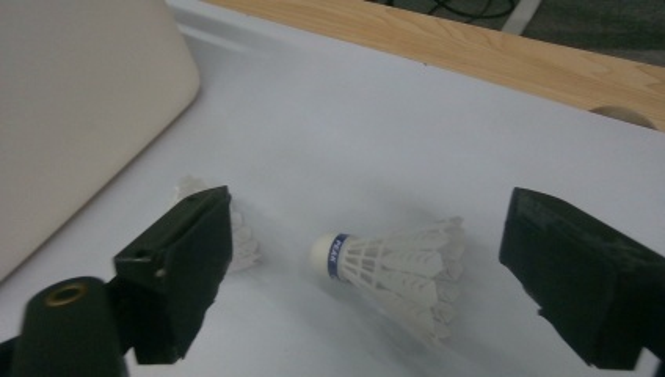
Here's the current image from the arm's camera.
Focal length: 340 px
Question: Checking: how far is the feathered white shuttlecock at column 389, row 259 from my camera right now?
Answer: about 15.7 centimeters

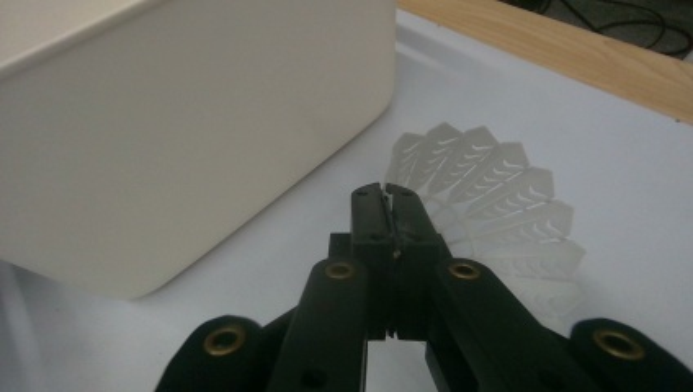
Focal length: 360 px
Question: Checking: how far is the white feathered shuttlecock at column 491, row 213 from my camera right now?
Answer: about 16.3 centimeters

